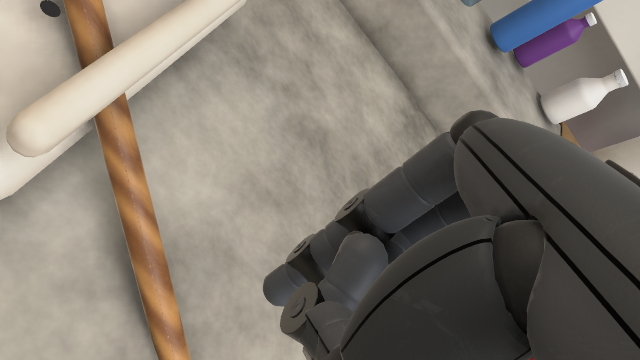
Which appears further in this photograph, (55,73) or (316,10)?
(316,10)

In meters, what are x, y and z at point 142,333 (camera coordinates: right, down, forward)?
(-0.220, 0.191, 0.620)

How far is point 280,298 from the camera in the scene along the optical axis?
148 millimetres

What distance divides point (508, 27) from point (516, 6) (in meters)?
0.556

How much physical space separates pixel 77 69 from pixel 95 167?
14.3cm

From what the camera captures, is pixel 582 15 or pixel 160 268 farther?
pixel 582 15

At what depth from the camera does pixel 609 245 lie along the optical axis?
66mm

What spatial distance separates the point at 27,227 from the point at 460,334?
609 mm

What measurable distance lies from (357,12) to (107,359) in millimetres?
987

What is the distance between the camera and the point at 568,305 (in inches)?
2.57

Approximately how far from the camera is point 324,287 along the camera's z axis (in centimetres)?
12.0

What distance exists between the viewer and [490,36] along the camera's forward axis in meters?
1.426

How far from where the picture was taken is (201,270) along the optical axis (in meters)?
0.710

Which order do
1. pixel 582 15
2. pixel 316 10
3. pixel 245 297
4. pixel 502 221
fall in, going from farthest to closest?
pixel 582 15
pixel 316 10
pixel 245 297
pixel 502 221

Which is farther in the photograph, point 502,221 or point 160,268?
point 160,268

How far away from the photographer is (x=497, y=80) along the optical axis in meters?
1.336

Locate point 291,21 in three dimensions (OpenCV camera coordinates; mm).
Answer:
(-61, -342, 1077)

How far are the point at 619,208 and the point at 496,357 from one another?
0.029m

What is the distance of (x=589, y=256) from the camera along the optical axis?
67mm

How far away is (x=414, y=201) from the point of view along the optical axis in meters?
0.127

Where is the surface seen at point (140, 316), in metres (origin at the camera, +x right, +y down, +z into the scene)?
(-0.225, 0.171, 0.626)

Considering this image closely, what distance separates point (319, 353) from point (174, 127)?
2.306 ft

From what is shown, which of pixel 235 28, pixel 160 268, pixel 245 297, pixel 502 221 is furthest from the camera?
pixel 235 28
